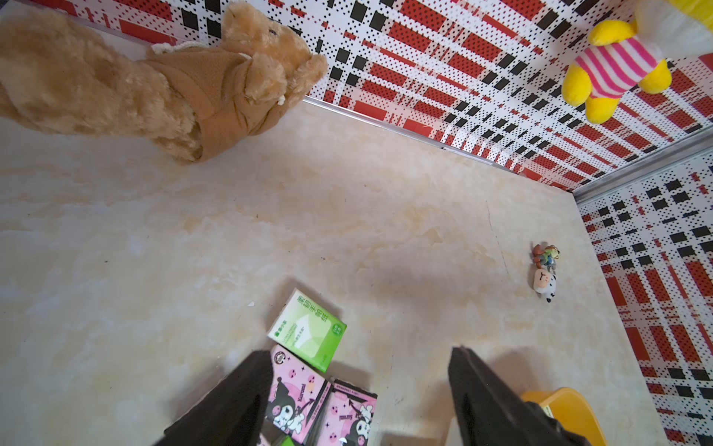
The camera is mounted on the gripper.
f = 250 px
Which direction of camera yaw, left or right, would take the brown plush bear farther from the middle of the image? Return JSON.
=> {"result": "right"}
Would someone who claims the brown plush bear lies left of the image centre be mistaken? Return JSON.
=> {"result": "no"}
